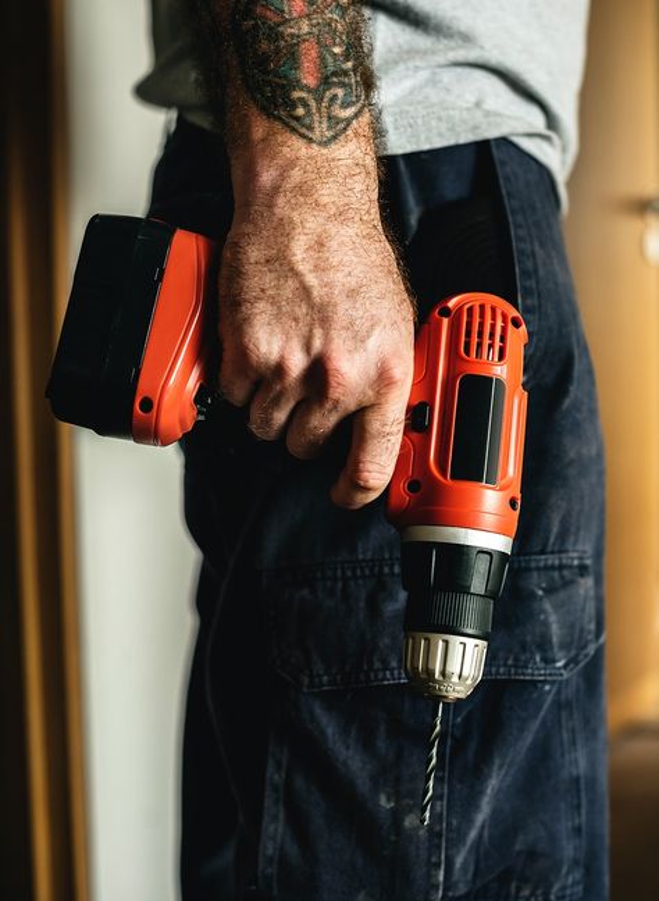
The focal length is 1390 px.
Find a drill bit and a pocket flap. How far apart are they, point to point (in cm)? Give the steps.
Drill bit: at (431, 766), depth ~ 68.7 cm
Pocket flap: at (373, 618), depth ~ 72.4 cm
Gap in the image plane ~ 7.4 cm
Depth gap = 72.4 - 68.7 = 3.7 cm
Distance = sqrt(gap in the image plane**2 + depth gap**2) = sqrt(7.4**2 + 3.7**2) = 8.3 cm
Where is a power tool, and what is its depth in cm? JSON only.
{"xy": [438, 458], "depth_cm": 68.5}
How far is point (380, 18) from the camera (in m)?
0.714
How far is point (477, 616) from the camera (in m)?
0.672
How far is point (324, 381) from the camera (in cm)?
65.5
